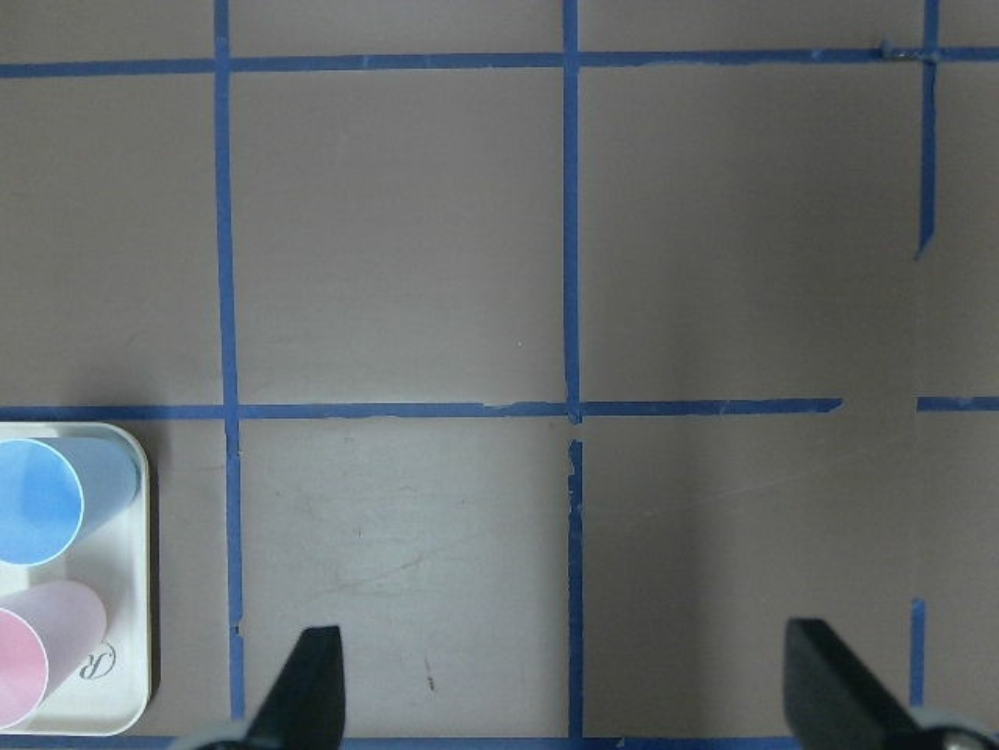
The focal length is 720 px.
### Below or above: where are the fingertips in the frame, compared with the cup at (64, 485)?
Below.

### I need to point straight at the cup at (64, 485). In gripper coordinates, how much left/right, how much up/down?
11.7 inches to the left, then 1.8 inches down.

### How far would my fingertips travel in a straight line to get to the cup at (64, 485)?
16.6 inches.

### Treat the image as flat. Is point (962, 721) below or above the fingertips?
Below.

